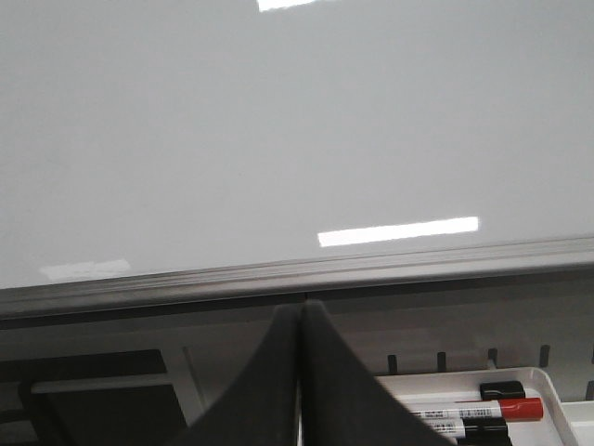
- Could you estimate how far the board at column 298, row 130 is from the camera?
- 30.9 cm
